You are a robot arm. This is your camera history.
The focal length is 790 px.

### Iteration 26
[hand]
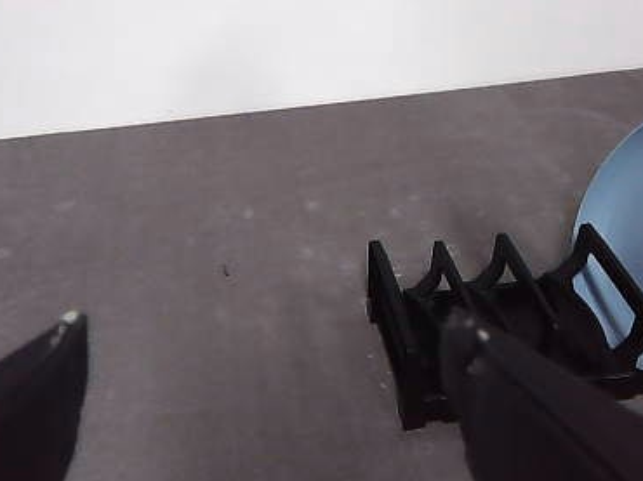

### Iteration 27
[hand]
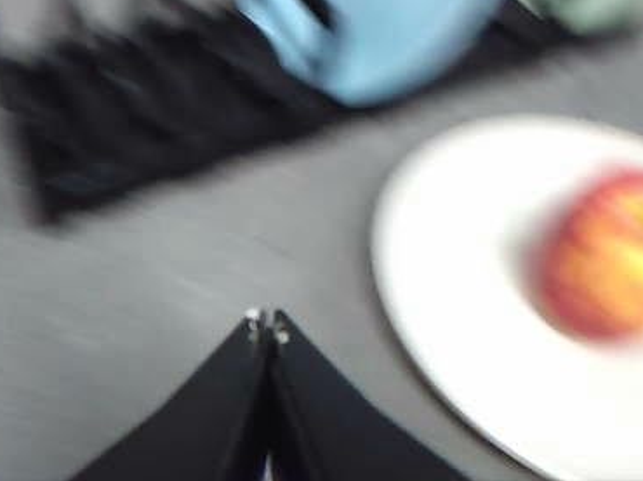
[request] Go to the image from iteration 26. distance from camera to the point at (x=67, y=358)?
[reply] 115 mm.
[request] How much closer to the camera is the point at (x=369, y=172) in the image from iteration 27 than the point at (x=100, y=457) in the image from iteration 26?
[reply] 124 mm.
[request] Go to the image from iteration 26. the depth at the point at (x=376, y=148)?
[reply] 868 mm.
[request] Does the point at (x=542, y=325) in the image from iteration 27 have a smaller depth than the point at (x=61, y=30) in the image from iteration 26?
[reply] Yes.
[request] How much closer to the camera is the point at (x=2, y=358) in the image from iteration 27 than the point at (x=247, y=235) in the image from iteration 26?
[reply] 408 mm.
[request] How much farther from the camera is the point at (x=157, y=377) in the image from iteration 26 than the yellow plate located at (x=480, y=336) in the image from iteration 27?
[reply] 249 mm.
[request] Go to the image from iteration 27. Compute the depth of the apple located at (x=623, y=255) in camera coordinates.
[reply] 337 mm.
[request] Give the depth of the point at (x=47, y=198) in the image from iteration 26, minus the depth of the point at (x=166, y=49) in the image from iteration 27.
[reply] 349 mm.
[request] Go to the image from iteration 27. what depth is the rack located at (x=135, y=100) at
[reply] 430 mm.
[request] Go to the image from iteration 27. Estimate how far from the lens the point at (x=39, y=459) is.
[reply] 323 mm.
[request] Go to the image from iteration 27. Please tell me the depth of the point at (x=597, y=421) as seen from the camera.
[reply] 353 mm.
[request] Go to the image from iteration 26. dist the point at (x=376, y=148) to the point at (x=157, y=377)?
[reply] 374 mm.
